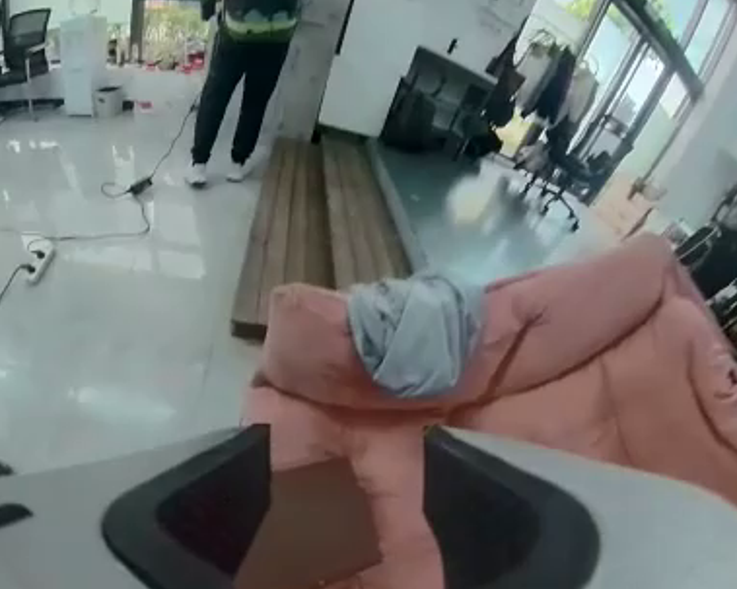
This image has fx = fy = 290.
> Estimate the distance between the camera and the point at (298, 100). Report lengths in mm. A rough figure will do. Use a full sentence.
From the viewpoint of this photo, the point at (298, 100) is 1931mm away.
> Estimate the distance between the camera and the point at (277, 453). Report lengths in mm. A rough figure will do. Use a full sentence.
From the viewpoint of this photo, the point at (277, 453) is 396mm away.
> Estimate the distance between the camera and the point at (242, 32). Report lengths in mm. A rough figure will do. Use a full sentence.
From the viewpoint of this photo, the point at (242, 32) is 1015mm away.
